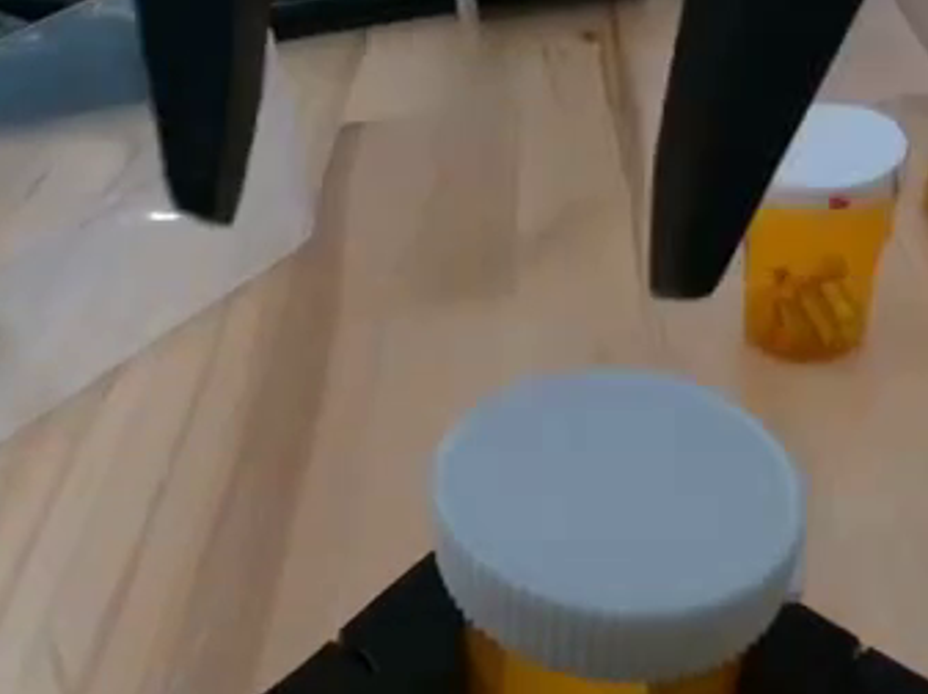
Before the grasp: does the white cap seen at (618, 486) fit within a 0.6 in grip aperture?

no

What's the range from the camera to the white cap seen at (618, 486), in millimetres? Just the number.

65

